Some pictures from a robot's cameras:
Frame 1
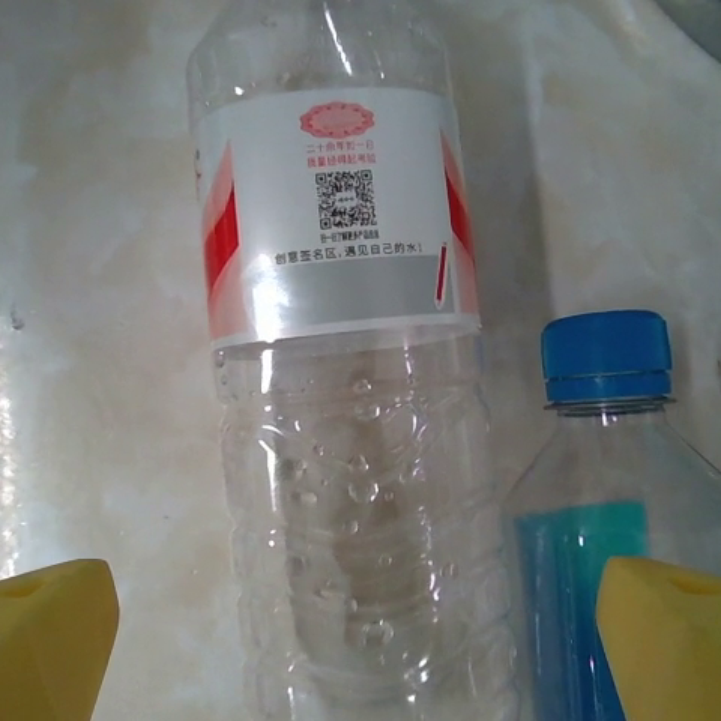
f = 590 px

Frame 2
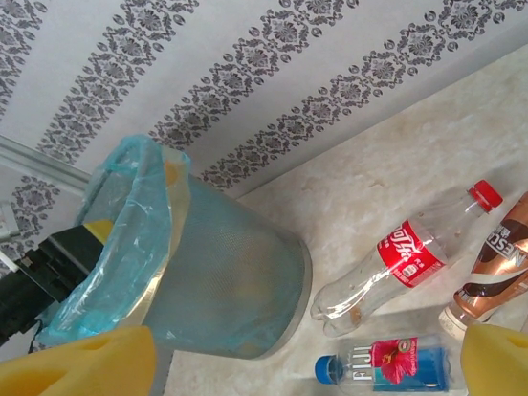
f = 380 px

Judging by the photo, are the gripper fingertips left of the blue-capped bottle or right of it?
left

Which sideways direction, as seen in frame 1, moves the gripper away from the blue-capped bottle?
left

